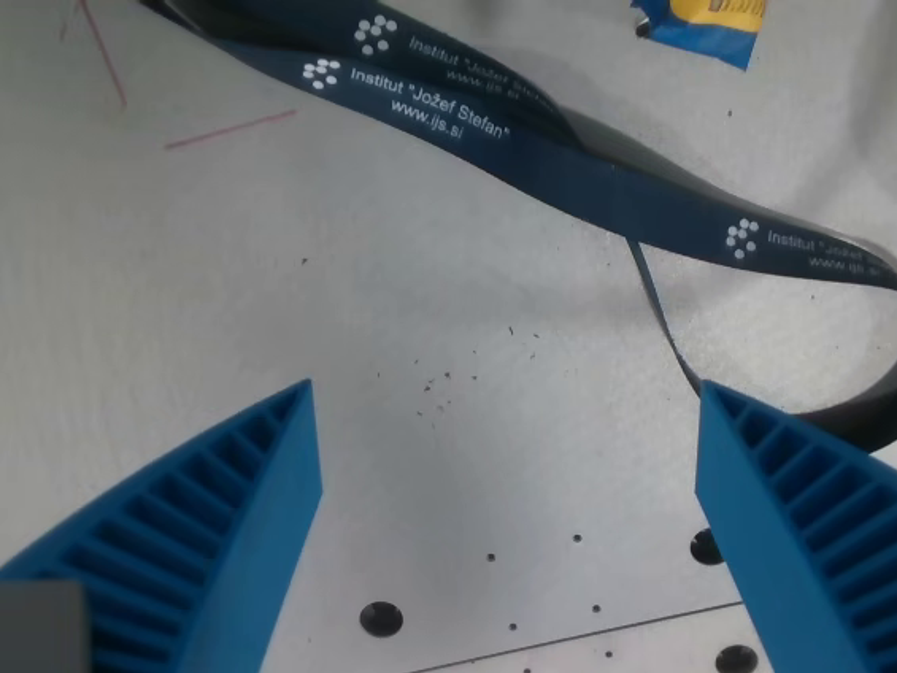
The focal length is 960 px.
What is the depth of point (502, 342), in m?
0.352
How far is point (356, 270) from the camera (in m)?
0.338
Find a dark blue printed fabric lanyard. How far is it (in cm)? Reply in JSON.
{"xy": [635, 167], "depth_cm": 32.4}
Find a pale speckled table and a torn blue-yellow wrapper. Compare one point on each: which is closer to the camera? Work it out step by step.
Pale speckled table: pixel (477, 476), depth ~ 37.6 cm
Torn blue-yellow wrapper: pixel (699, 24), depth ~ 28.9 cm
Comparison: 28.9 < 37.6
Closer: torn blue-yellow wrapper
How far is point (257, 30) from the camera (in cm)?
29.4
